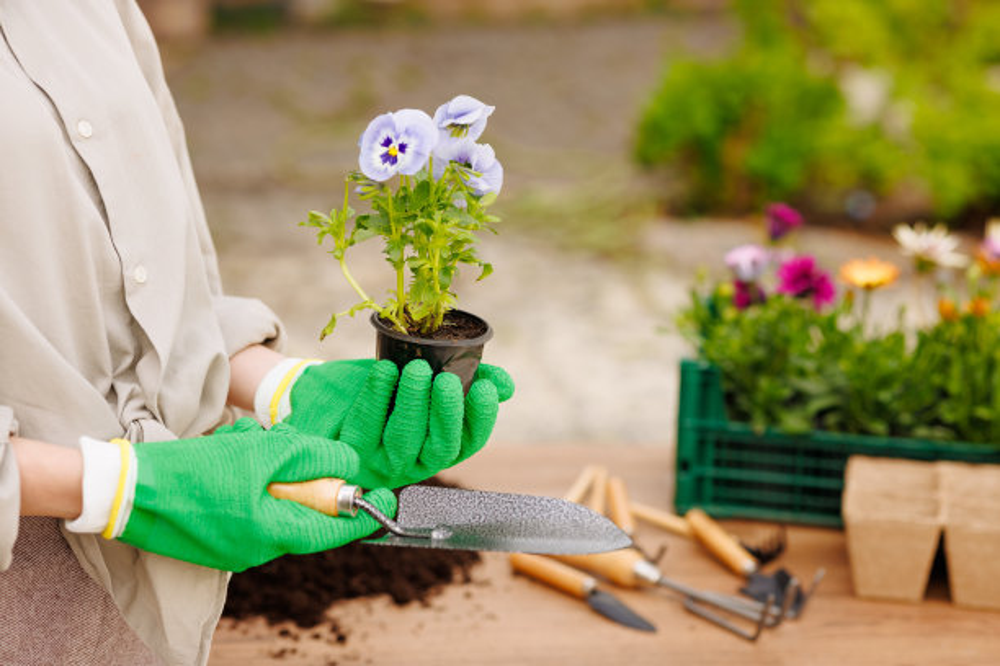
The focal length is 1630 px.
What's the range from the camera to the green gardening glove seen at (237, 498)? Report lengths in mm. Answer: 1149 mm
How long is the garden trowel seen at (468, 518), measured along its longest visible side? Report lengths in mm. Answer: 275 mm
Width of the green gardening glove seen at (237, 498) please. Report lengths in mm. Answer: 105 mm
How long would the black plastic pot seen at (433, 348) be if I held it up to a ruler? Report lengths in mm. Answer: 80 mm
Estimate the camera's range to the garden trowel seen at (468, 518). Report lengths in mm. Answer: 1240 mm
